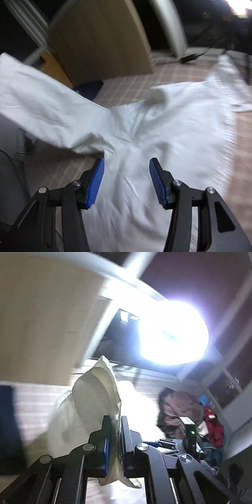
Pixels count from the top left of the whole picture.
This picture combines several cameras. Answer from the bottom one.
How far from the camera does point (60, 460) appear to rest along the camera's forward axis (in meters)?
0.063

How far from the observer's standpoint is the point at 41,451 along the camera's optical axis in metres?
0.290

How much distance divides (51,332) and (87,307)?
0.457ft

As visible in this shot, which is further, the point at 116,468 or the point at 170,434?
the point at 170,434

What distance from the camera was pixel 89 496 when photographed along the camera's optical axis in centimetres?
29.2

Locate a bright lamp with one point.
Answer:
[172,331]

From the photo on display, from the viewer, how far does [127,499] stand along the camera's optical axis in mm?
336

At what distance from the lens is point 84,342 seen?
0.448 m

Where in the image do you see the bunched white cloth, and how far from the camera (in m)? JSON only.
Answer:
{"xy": [93, 394], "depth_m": 0.136}

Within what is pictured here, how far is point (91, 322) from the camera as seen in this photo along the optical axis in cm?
41.2

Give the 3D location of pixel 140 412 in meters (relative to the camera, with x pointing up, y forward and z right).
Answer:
(-0.157, 0.625, 0.066)

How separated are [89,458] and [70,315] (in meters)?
0.413

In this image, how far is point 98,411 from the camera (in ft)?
0.432

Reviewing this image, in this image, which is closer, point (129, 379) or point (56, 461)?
point (56, 461)

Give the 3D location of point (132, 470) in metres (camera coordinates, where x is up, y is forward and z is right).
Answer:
(-0.051, 0.064, 0.005)

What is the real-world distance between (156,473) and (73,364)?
0.479m

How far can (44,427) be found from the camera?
34.7 centimetres

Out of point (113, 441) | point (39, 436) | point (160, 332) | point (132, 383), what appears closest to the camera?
point (113, 441)

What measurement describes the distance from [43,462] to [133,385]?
2.297 feet
